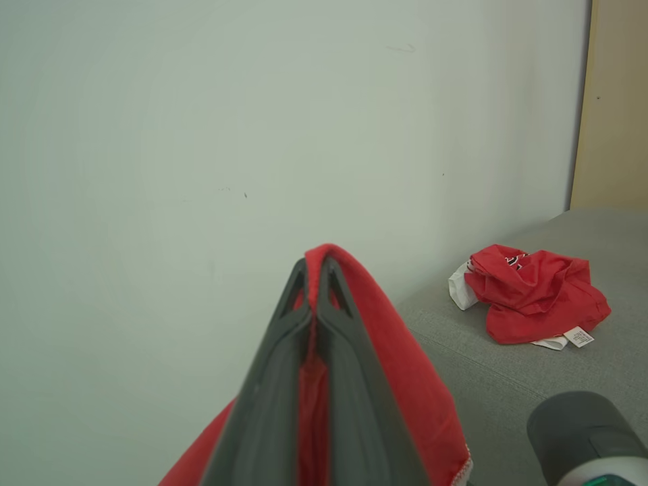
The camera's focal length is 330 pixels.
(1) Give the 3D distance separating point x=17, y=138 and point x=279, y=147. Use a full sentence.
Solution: From point x=17, y=138 to point x=279, y=147 it is 14.6 inches.
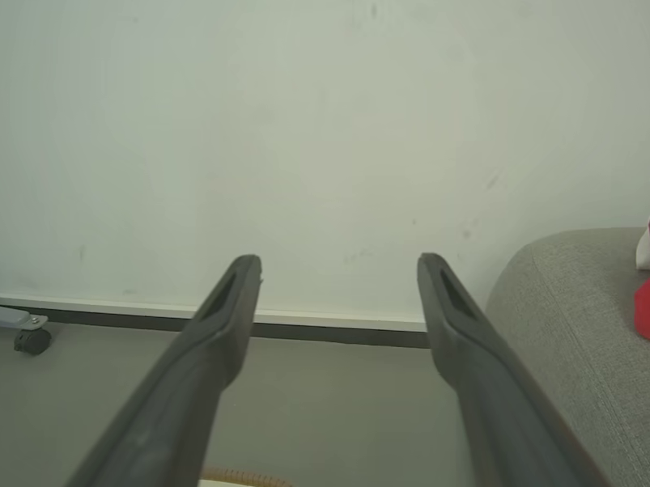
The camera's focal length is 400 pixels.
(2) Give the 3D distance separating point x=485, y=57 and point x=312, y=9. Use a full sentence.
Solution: From point x=485, y=57 to point x=312, y=9 it is 9.7 inches.
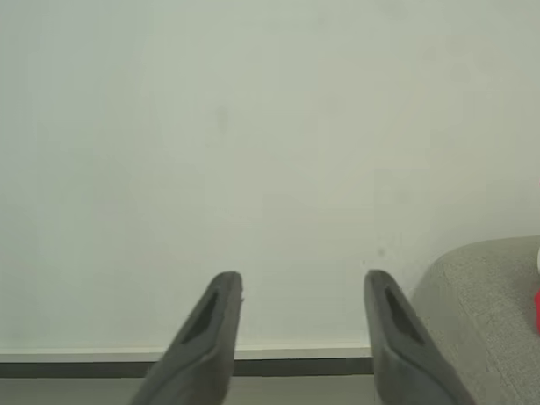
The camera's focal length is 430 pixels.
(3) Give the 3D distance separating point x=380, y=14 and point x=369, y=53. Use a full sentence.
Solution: From point x=380, y=14 to point x=369, y=53 it is 1.8 inches.
